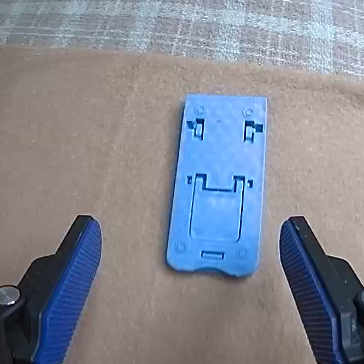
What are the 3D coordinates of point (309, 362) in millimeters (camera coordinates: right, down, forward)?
(50, 74, 132)

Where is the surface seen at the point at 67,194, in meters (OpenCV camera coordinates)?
(-0.053, 0.007, 0.168)

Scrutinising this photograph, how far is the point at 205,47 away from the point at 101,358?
15.7 centimetres

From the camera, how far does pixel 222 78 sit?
6.86 inches

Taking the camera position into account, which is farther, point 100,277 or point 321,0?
point 321,0

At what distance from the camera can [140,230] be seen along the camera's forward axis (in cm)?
15.8

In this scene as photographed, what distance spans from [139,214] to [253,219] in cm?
4.8

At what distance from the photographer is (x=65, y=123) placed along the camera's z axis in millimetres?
179

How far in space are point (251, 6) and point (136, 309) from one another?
0.539 feet

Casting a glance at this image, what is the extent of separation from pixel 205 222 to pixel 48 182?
0.077 metres

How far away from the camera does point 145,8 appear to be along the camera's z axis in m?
0.197

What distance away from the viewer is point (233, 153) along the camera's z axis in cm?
15.5

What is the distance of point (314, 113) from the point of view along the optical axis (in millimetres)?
162

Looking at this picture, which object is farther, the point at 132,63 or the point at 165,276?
the point at 132,63

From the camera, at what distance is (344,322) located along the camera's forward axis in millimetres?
73

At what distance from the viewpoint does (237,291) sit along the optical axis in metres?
0.145

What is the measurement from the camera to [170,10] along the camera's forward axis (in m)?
0.194

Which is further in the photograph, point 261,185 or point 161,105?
point 161,105

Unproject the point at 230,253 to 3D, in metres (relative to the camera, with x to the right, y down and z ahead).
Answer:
(0.019, 0.028, 0.145)

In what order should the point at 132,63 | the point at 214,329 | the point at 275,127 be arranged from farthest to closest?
the point at 132,63 → the point at 275,127 → the point at 214,329

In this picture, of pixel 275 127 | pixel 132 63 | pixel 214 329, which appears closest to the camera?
pixel 214 329

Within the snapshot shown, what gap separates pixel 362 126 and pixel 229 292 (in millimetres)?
94

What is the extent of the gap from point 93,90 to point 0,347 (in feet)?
0.471
